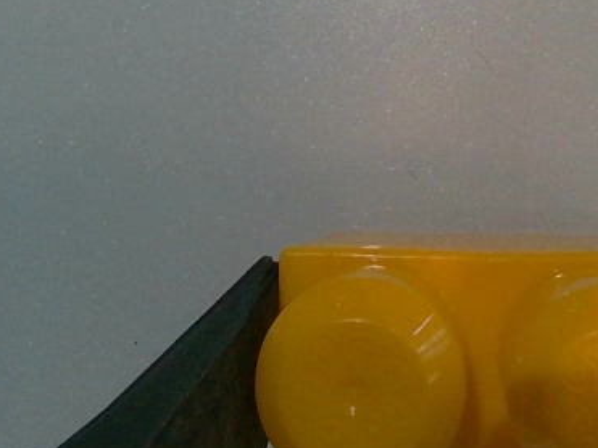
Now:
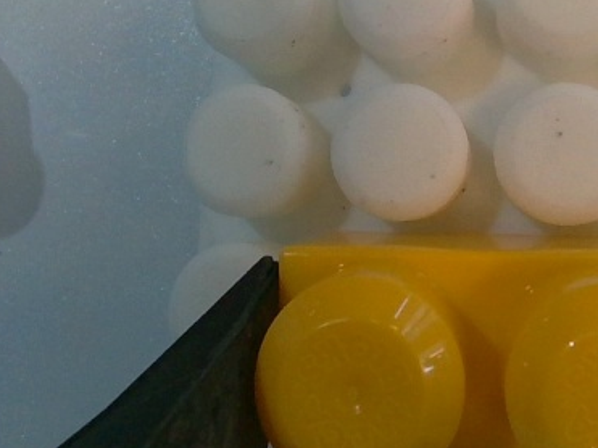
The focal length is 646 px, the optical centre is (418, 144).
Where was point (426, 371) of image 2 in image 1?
moved
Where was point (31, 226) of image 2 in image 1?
out of view
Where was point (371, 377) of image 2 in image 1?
moved
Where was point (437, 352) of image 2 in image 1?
moved
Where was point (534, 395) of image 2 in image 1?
moved
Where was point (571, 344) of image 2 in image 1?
moved
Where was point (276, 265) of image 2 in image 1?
on the gripper
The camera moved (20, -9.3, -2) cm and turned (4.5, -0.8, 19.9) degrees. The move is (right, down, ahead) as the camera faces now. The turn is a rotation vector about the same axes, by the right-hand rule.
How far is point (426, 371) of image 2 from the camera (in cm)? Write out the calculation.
In image 1: it moved, so can't triangulate
Depth ≈ 7.5 cm
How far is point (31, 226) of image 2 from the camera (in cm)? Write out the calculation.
In image 1: out of view, so can't triangulate
Depth ≈ 15.6 cm
